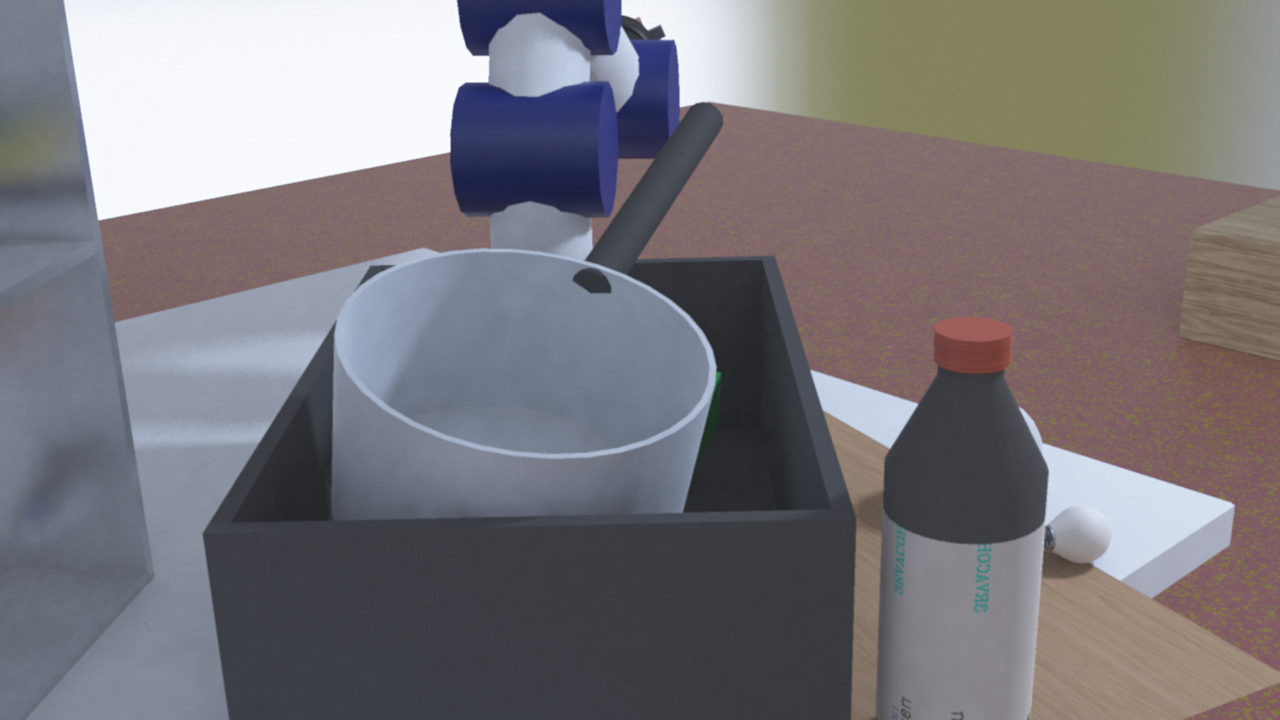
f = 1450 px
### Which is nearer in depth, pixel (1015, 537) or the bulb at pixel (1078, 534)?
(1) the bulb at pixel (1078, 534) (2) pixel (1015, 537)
2

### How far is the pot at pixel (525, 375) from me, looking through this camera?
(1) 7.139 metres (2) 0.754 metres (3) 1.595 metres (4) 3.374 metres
2

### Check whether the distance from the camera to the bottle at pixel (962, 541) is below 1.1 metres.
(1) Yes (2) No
1

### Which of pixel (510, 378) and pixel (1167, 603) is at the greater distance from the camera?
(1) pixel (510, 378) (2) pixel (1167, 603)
2

